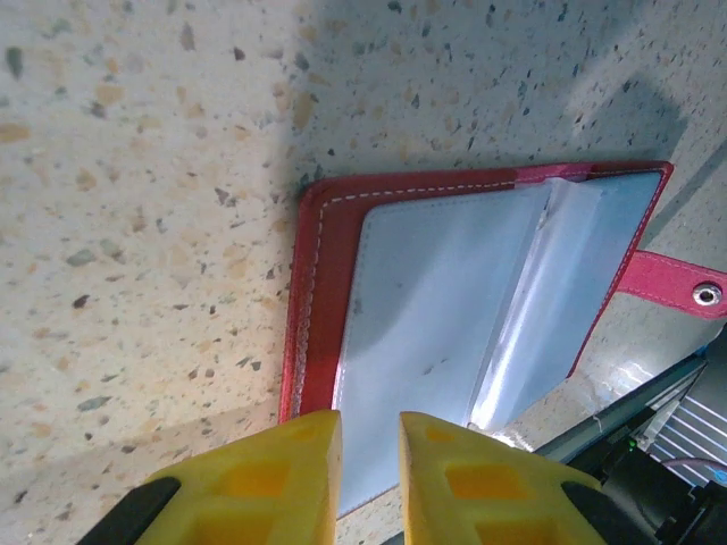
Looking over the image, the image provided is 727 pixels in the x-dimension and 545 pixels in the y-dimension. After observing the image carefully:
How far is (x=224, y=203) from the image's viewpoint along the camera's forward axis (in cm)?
7.1

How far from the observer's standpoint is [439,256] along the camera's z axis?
10.0 centimetres

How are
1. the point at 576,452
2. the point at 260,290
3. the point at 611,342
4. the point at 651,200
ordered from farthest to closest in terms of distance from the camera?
the point at 576,452
the point at 611,342
the point at 651,200
the point at 260,290

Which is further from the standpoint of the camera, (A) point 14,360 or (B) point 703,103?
(B) point 703,103

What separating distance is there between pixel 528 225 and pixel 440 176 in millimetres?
41

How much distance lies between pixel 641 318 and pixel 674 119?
15.0 centimetres

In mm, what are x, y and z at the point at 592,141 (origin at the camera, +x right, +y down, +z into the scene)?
(69, -39, 132)

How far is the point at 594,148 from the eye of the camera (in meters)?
0.135

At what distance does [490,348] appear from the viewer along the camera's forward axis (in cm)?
14.1

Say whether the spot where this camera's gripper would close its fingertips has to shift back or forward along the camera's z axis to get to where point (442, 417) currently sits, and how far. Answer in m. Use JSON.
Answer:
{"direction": "forward", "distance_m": 0.045}

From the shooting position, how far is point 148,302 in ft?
0.232

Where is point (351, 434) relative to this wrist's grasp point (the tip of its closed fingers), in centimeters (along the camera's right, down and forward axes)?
(-0.4, 0.6, 1.7)

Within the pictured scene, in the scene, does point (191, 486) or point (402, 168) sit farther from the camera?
point (402, 168)

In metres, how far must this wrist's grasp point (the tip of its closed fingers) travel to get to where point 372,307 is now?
0.027

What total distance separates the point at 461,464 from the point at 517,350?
3.39 inches

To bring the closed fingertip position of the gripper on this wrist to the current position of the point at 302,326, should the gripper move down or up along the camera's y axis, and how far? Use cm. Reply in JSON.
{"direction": "up", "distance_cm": 2.4}

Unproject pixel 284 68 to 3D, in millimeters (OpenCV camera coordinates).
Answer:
(-12, -31, 66)

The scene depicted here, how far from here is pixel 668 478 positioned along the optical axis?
1.240ft

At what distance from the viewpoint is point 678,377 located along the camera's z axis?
535 millimetres

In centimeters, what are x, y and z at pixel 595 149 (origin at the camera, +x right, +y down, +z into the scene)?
(7.2, -3.8, 13.6)

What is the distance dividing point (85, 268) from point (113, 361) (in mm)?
18

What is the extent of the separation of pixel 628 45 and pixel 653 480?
395 millimetres

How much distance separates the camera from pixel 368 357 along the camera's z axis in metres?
0.100

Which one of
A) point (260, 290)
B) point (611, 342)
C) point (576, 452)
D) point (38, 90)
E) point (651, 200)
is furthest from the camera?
point (576, 452)

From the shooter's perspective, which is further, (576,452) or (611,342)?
(576,452)

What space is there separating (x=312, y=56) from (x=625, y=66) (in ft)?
0.334

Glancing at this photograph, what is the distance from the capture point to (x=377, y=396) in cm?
11.0
